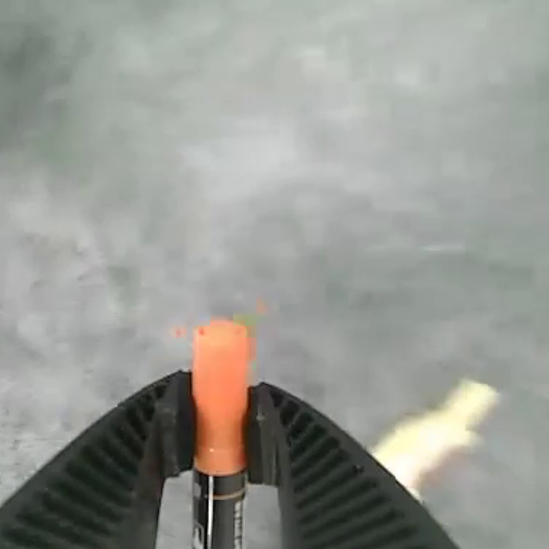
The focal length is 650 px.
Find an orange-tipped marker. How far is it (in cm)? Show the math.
Pixel: (220, 362)
Opposite edges: (193, 479), (245, 479)
Apparent size = 245 - 193 = 52 px
Real size: about 1.0 cm
Depth = focal length * real size / apparent size = 650 * 1.0 / 52 = 12.5 cm
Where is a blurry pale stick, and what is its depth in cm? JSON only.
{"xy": [438, 432], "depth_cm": 16.1}
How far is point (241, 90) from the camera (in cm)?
14.1
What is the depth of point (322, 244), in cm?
15.0
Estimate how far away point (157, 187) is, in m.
0.145
